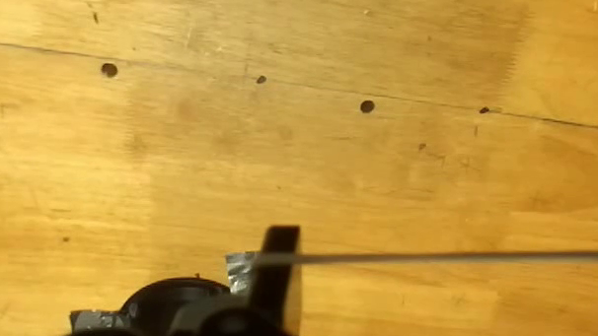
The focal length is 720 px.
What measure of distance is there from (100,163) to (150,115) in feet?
0.160

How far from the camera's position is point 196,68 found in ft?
1.452

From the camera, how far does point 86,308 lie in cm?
54.3

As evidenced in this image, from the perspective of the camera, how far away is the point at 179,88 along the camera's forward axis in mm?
450

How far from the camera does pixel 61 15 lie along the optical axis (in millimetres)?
423

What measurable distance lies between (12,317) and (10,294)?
0.075 feet

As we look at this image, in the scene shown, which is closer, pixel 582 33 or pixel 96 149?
pixel 582 33

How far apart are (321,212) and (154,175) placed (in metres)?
0.115

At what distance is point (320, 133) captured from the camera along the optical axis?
47.0 centimetres

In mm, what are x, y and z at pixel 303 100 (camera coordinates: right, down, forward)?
(3, -42, 457)

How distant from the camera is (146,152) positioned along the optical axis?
47.3 centimetres

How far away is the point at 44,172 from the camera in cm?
47.9

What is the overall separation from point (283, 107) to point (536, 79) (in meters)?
0.163

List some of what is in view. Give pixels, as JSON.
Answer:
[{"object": "thin pale rubber band", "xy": [492, 257]}]

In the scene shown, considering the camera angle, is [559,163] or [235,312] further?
[559,163]

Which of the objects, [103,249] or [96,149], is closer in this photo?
[96,149]

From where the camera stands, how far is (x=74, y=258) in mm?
518

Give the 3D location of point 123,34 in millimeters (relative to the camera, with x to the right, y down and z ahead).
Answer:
(-101, -78, 430)
